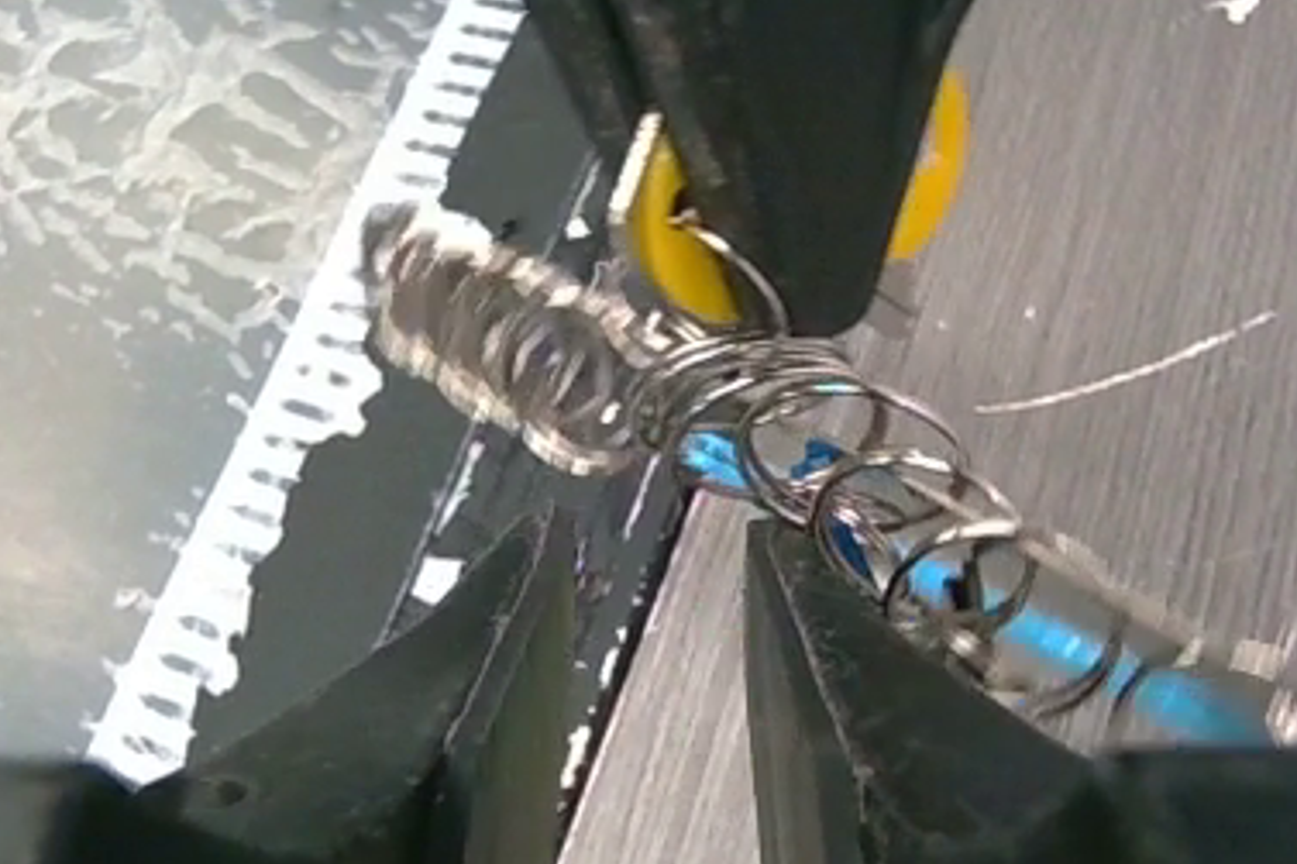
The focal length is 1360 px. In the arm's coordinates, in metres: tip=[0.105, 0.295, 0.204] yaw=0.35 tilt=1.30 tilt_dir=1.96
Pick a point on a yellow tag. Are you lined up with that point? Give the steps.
Yellow tag: pixel (676, 263)
Where the gripper would land, going straight down: (656, 545)
Error right in the picture ~ 0.008 m
Error up in the picture ~ 0.011 m
Picture right, in the arm's axes = (cos(yaw), sin(yaw)) = (cos(0.35), sin(0.35)) = (0.939, 0.343)
Picture up, in the arm's axes = (-sin(yaw), cos(yaw)) = (-0.343, 0.939)
Move = error right * picture right + error up * picture up = 0.008 * (0.939, 0.343) + 0.011 * (-0.343, 0.939) = (0.004, 0.013) m
Goal = tip + move = (0.105, 0.295) + (0.004, 0.013) = (0.109, 0.308) m
Length of the move = sqrt(0.004**2 + 0.013**2) = 0.014 m
Lined up (within 0.02 m)? 0.014 < 0.02, so yes
